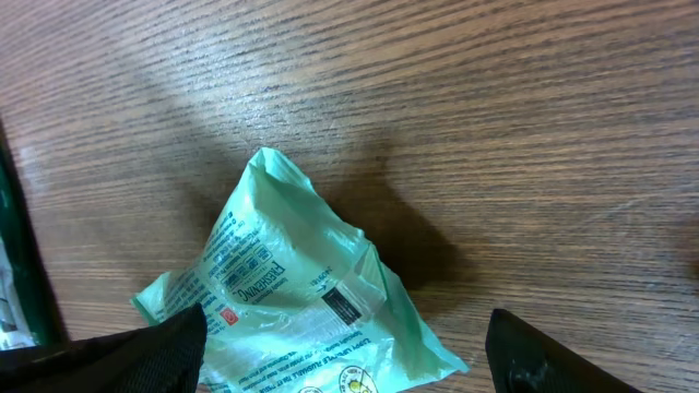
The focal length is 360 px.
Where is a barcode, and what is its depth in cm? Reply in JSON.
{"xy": [333, 298], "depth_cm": 9.4}
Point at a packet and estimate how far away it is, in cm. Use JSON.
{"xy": [319, 331], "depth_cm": 10.0}
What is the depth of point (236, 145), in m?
0.13
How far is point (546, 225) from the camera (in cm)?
10.1
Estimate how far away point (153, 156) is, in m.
0.15
